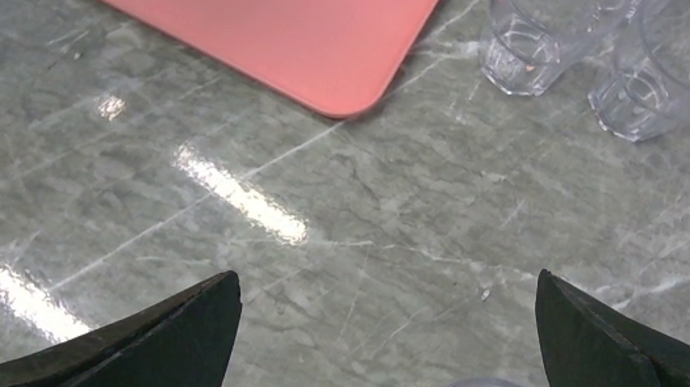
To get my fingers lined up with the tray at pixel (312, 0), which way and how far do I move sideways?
left: 65 mm
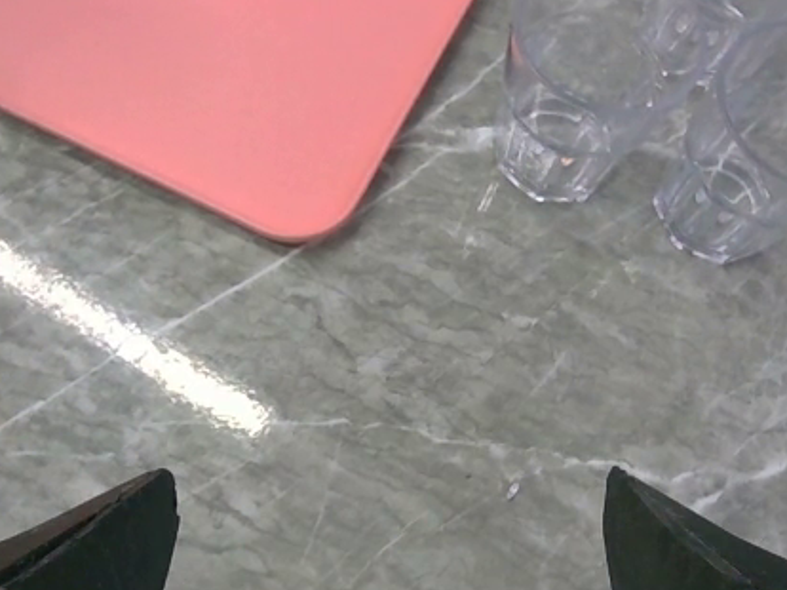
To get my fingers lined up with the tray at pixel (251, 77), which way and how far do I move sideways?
left: 80 mm
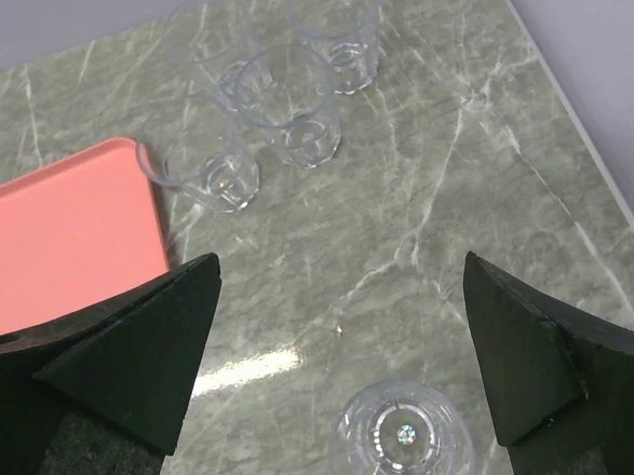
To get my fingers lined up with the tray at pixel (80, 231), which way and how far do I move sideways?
left: 273 mm
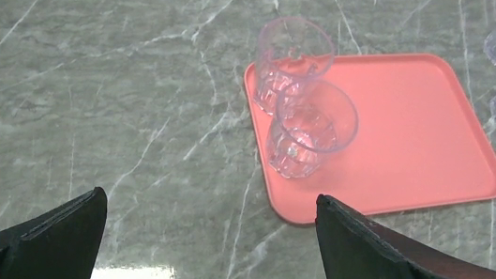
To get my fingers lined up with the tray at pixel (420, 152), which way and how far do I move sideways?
right: 251 mm
